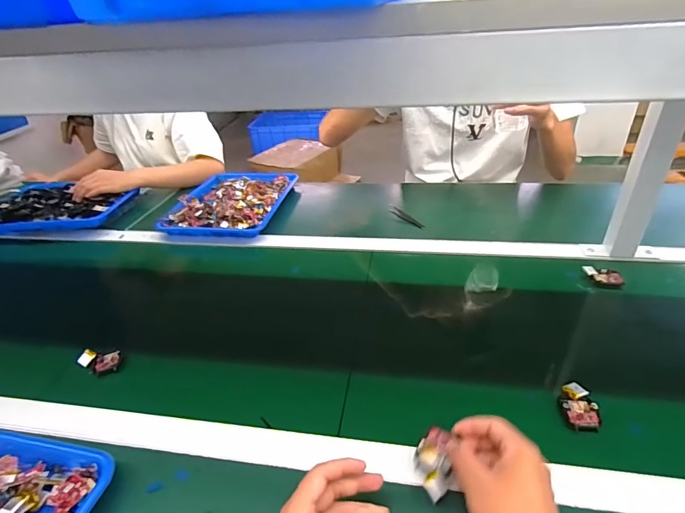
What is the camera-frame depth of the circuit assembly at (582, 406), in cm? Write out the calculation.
Edge pixels: (571, 381), (591, 431)
Real size parallel to the image plane: about 6.2 cm
Apparent size = sqrt((591 - 571)^2 + (431 - 381)^2) = 54 px
Focal length: about 400 px
Depth = focal length * real size / apparent size = 400 * 6.2 / 54 = 45.9 cm
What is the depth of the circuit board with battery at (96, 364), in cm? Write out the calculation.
Edge pixels: (76, 361), (121, 362)
Real size parallel to the image plane: about 6.6 cm
Apparent size = sqrt((121 - 76)^2 + (362 - 361)^2) = 45 px
Depth = focal length * real size / apparent size = 400 * 6.6 / 45 = 58.7 cm
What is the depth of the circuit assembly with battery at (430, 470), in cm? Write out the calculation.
Edge pixels: (431, 426), (434, 504)
Real size parallel to the image plane: about 7.6 cm
Apparent size = sqrt((434 - 431)^2 + (504 - 426)^2) = 78 px
Depth = focal length * real size / apparent size = 400 * 7.6 / 78 = 39.0 cm
